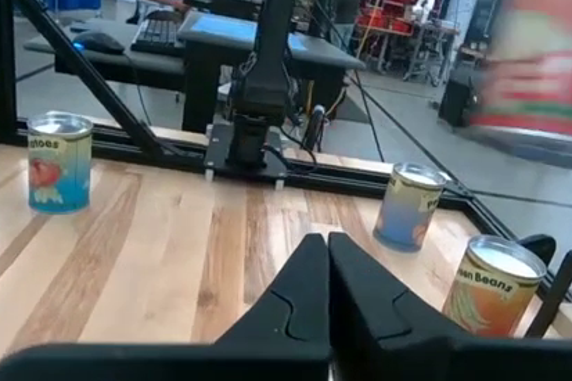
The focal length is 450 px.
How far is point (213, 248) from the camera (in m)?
0.513
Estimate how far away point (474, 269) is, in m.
0.401
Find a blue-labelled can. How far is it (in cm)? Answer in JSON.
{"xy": [58, 136], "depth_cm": 48.8}
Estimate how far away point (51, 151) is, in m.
0.493
